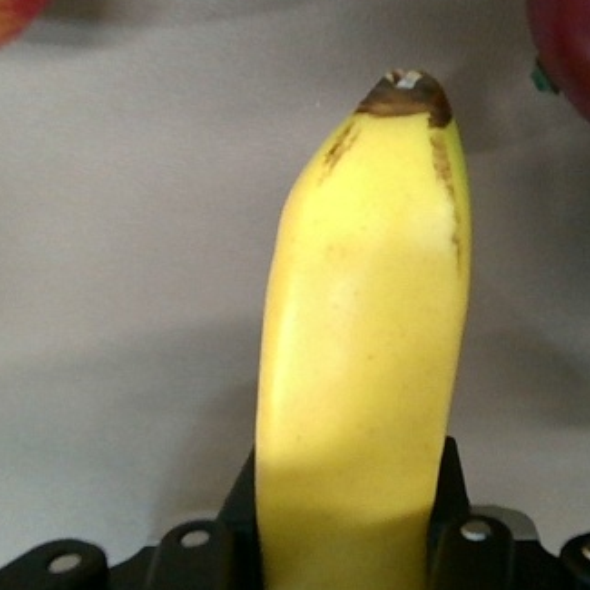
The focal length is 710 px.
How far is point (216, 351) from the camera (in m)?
0.20
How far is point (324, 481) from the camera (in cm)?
11.6
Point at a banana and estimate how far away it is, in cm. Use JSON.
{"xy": [367, 295], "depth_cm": 11.1}
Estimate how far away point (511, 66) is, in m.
0.15
